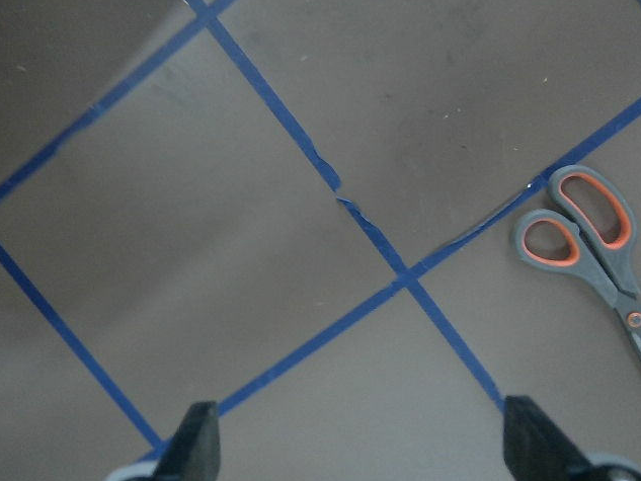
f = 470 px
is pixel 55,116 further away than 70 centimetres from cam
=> no
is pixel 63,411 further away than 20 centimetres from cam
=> yes
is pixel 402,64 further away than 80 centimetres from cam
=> no
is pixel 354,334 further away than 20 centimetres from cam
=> yes
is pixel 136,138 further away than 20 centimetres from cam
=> yes
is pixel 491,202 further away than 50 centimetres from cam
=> no
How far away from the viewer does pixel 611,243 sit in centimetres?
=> 32.8 centimetres
